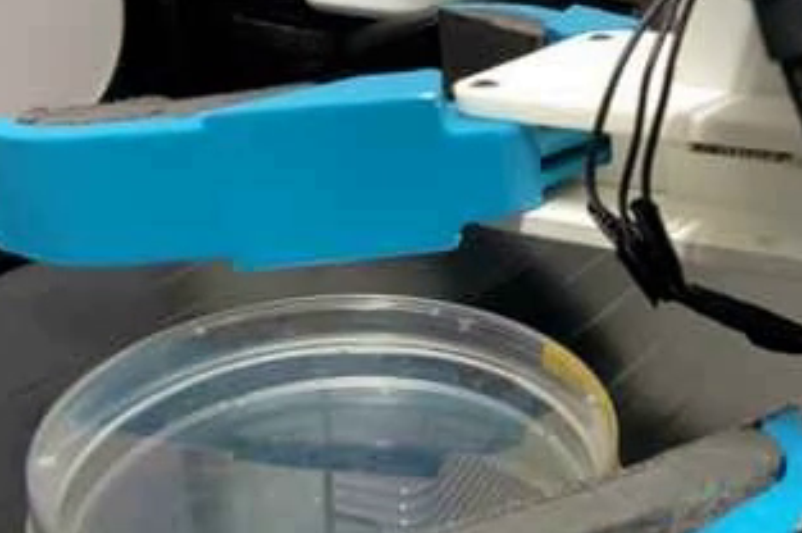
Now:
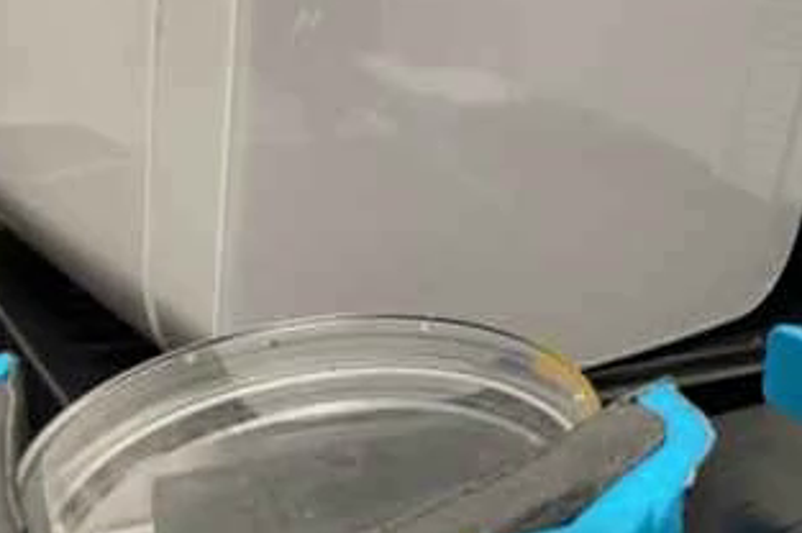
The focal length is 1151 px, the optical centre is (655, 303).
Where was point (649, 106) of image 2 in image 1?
out of view
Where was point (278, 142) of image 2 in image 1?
out of view
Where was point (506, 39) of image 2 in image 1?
out of view
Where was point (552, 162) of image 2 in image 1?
out of view
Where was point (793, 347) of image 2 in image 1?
out of view
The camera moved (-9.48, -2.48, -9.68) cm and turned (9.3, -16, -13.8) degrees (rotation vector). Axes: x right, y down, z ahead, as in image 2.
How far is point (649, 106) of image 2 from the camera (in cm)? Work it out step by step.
In image 1: out of view, so can't triangulate
Depth by eye ≈ 36.2 cm
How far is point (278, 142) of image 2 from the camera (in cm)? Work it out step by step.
In image 1: out of view, so can't triangulate
Depth by eye ≈ 26.6 cm
